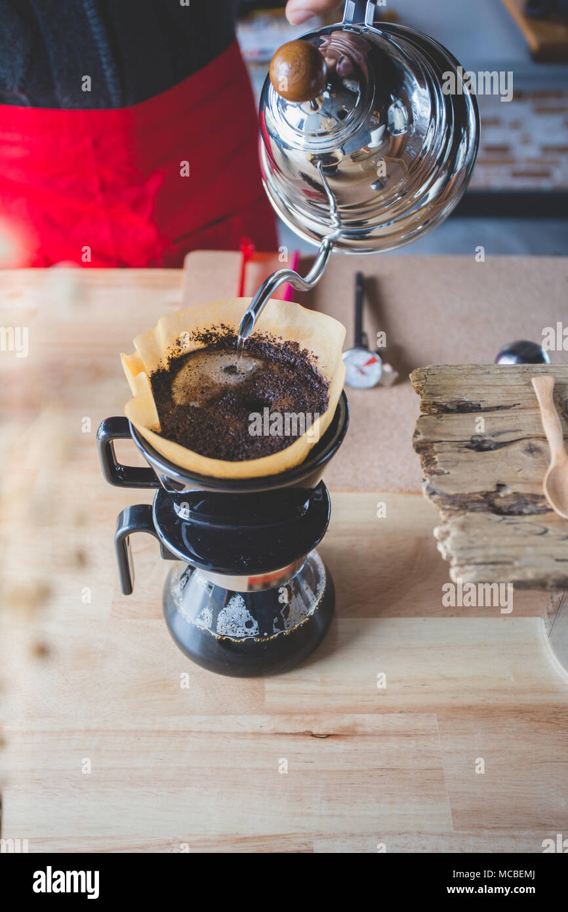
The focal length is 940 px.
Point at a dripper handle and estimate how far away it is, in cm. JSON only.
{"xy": [123, 540], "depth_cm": 55.2}
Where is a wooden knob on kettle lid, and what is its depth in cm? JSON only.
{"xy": [298, 71], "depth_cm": 43.5}
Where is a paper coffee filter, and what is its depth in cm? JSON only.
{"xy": [229, 315], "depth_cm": 52.9}
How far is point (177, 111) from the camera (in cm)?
86.6
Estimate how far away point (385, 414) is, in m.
0.747
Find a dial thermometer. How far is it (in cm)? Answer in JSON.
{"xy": [360, 353], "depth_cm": 76.1}
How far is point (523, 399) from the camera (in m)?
0.565
